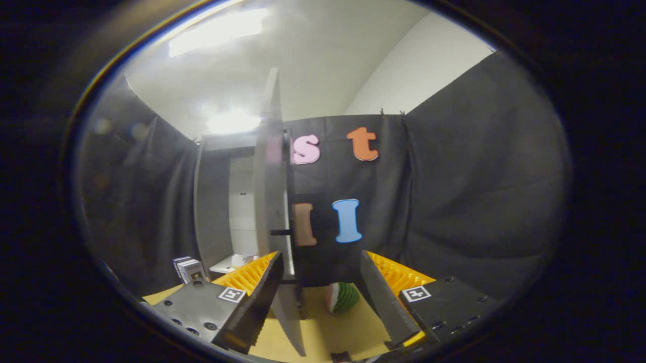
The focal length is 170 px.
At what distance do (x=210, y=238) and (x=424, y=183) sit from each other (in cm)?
114.1

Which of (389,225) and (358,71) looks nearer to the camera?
(389,225)

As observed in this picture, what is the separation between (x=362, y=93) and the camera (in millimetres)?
1845

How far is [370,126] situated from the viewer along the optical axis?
3.496 ft

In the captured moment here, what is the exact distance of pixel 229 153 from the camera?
0.675 metres

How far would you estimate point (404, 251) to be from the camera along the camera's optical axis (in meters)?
0.919

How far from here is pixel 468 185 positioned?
580 millimetres

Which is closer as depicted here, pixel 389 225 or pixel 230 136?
pixel 230 136

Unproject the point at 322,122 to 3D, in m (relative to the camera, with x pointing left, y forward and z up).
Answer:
(0.040, 1.096, 0.534)

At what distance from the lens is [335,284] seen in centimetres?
69.4

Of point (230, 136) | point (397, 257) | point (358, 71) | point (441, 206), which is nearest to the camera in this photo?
point (230, 136)

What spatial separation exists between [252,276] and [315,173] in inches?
37.16

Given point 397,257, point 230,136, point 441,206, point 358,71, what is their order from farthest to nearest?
point 358,71
point 397,257
point 441,206
point 230,136

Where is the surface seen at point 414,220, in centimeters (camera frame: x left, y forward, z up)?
(-53.2, 90.7, -23.0)

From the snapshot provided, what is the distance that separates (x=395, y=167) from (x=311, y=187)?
55.5 cm

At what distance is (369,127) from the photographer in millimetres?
1063

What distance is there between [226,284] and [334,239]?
912 millimetres

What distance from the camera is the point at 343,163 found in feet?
3.355

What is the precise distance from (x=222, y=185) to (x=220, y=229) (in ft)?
0.796

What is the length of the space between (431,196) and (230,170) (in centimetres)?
112.4

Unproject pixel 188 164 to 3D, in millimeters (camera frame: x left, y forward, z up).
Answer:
(1113, 961, 220)

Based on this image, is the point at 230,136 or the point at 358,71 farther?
the point at 358,71

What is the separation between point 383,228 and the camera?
0.926 metres
